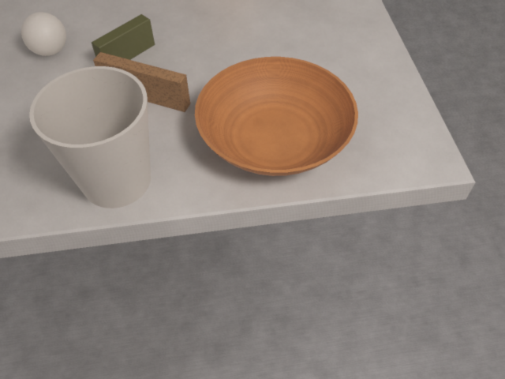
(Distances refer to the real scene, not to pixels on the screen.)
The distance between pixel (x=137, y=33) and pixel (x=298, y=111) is 7.8 in.
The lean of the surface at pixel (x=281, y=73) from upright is 34°.
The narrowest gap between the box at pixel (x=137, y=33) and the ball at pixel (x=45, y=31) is 1.8 in.
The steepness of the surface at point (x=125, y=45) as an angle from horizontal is 90°.
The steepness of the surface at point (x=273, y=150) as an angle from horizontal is 0°.
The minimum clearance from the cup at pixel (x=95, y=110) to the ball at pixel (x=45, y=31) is 6.1 in.
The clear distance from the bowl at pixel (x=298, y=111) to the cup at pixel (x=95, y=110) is 1.7 in.
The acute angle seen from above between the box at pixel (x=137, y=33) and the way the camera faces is 44°.
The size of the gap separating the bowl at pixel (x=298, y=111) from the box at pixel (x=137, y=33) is 4.8 in.
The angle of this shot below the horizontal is 53°.
